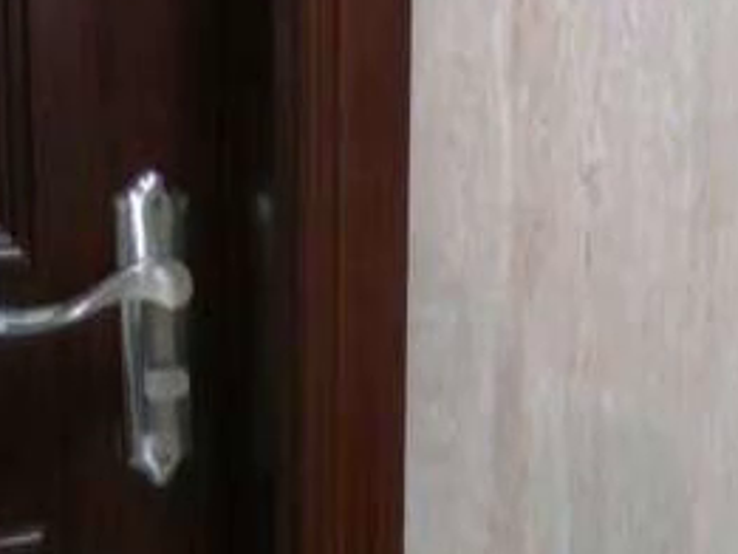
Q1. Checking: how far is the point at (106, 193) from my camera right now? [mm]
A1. About 614 millimetres

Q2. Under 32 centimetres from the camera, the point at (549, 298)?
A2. No

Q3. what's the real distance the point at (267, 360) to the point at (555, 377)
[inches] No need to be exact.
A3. About 8 inches

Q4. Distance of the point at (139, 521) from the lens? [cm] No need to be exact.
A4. About 63 centimetres

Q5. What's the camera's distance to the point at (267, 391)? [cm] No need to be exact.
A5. About 58 centimetres

